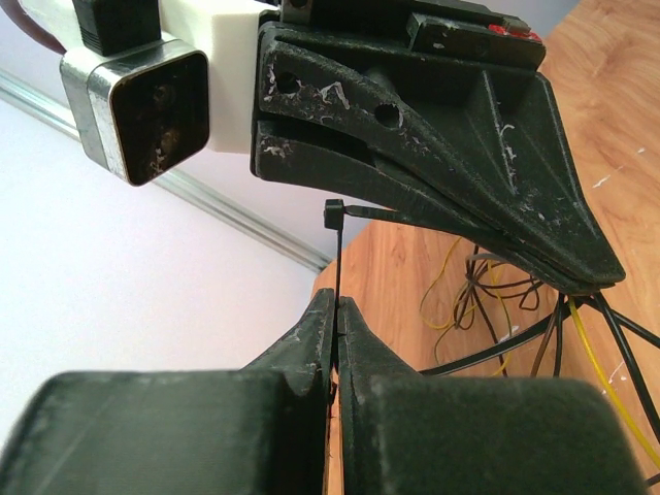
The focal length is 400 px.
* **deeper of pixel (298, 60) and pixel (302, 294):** Pixel (302, 294)
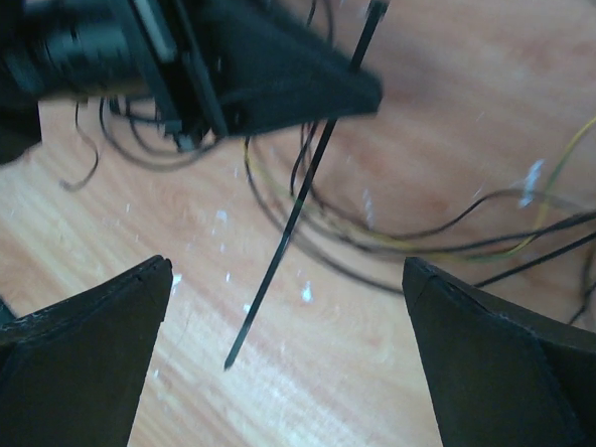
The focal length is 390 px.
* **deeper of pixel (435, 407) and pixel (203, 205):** Pixel (203, 205)
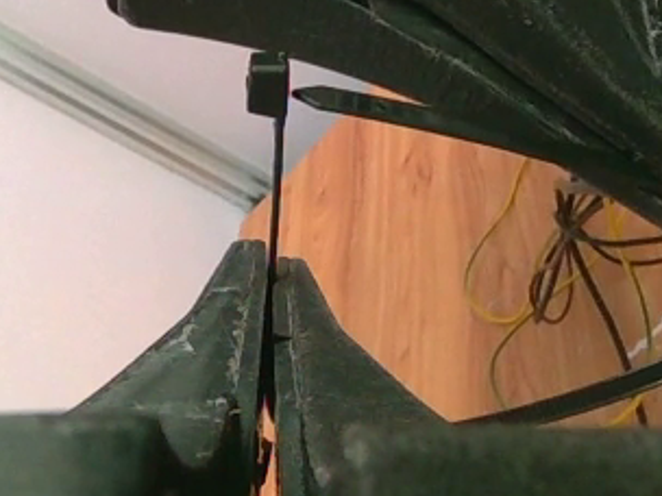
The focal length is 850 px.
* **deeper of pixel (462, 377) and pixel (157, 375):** Pixel (462, 377)
